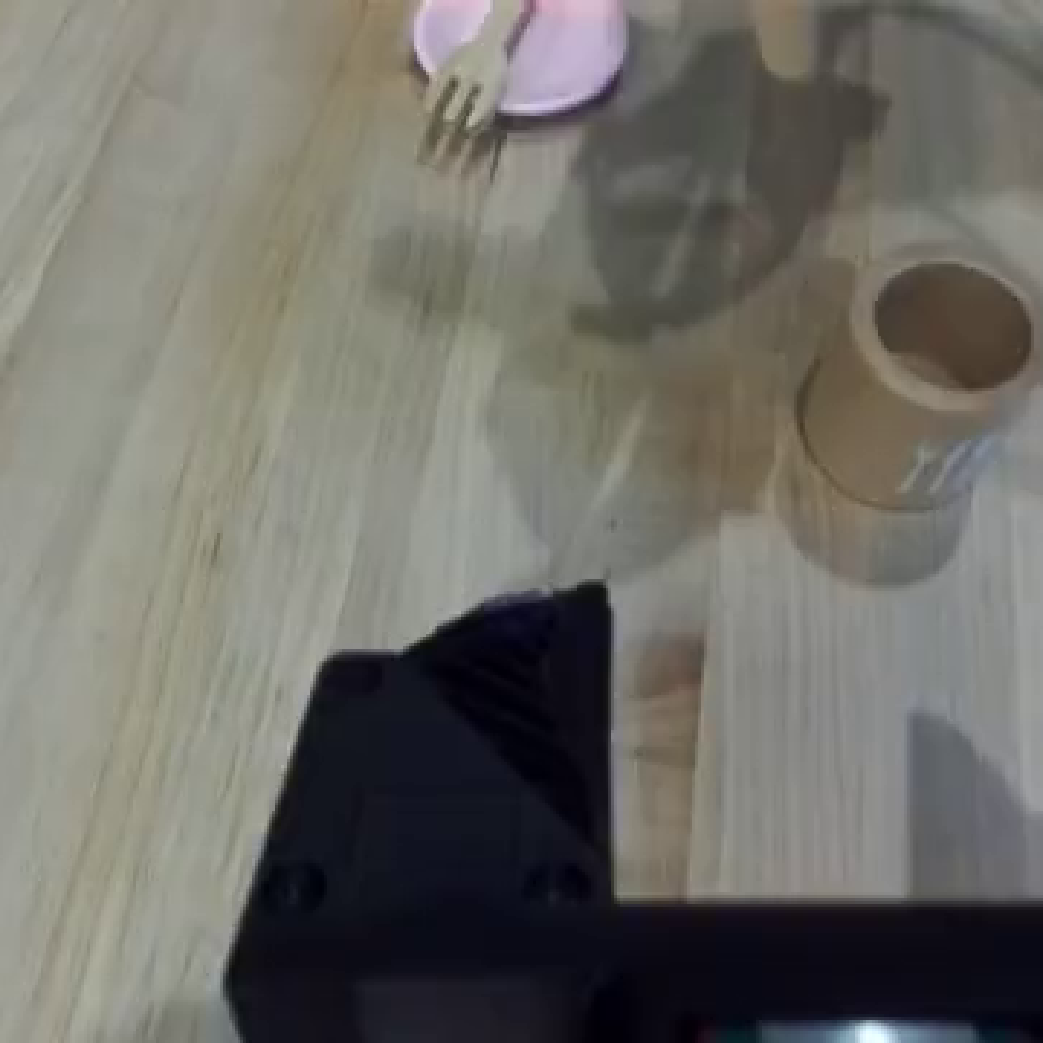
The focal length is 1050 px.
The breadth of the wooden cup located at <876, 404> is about 5.1 cm.
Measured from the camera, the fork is 37.3 cm away.
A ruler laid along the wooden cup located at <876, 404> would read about 7.3 cm.
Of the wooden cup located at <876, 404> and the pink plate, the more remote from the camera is the pink plate.
